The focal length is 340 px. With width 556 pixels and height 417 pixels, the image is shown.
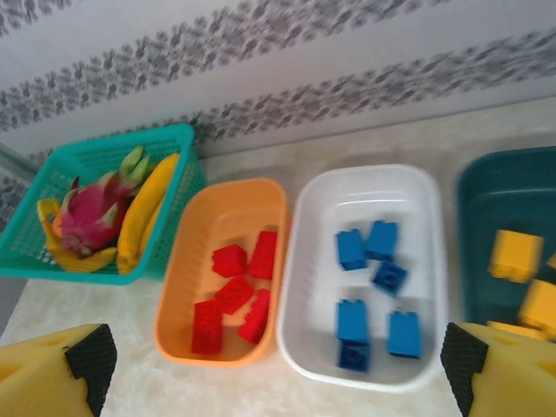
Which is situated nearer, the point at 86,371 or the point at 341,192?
the point at 86,371

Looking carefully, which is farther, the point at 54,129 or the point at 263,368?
the point at 54,129

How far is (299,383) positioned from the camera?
390 mm

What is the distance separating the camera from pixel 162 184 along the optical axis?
1.770ft

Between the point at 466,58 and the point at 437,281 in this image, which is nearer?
the point at 437,281

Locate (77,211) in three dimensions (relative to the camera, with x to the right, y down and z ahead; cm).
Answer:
(-32.7, -0.1, 55.4)

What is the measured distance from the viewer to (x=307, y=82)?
47.2cm

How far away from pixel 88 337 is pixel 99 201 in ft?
1.771

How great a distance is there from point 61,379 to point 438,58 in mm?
481

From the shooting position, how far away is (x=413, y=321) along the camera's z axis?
1.131ft

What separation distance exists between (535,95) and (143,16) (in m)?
0.513

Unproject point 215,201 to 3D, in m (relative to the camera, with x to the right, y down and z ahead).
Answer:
(-0.095, -0.016, 0.524)

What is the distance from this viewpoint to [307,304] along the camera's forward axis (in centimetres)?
42.3

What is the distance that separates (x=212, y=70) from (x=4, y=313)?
63.6 centimetres

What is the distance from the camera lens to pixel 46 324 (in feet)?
1.939

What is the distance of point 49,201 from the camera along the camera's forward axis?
63.3 centimetres

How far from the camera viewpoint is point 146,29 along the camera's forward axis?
430 millimetres
